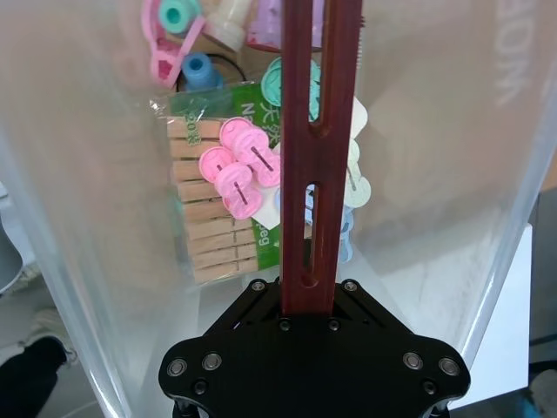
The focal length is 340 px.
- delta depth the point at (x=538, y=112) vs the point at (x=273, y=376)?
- 239 millimeters
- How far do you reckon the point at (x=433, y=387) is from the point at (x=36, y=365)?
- 1077 millimeters
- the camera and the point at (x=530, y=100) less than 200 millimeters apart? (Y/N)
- N
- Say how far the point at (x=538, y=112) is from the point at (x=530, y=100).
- 18 millimeters
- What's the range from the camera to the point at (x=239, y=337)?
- 118 millimeters
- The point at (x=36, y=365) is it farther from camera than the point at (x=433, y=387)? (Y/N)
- Y
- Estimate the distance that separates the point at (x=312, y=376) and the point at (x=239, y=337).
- 28 millimeters
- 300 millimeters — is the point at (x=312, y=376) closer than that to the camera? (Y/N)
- Y
